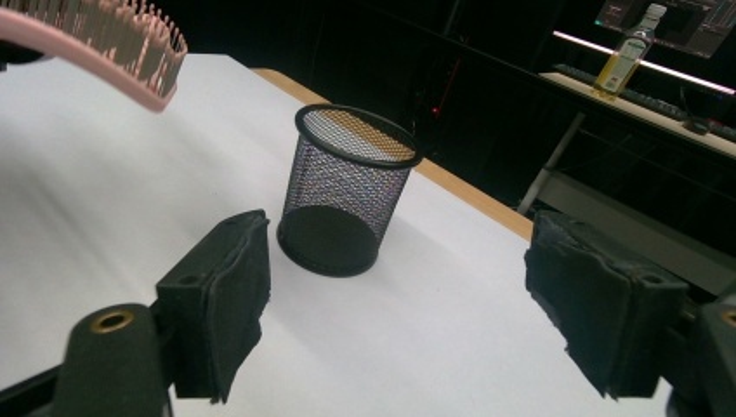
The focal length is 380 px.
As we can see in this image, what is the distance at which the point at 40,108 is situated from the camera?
0.343 m

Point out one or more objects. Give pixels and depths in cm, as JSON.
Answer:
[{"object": "cup", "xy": [353, 185], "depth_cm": 23.8}, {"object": "bottle", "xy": [627, 46], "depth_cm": 102.1}]

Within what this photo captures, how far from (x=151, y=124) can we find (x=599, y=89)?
3.862ft

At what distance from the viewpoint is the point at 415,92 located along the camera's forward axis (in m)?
1.871

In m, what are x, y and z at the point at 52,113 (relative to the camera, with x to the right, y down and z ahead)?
(-0.287, -0.088, 0.342)

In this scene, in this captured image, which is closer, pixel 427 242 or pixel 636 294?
pixel 636 294

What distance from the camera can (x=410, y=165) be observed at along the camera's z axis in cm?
24.2

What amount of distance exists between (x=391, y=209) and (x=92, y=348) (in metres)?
0.224

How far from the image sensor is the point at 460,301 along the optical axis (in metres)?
0.298

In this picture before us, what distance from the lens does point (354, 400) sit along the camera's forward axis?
204 mm

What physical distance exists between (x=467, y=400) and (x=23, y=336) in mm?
237

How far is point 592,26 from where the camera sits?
4.373 feet

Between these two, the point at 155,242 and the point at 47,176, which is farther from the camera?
the point at 47,176

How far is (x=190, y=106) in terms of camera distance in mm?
437

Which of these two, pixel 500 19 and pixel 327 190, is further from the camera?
pixel 500 19

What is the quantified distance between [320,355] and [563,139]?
61.11 inches

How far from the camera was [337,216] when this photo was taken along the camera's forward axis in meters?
0.252

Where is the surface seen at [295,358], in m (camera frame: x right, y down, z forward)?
(-0.040, 0.085, 0.215)
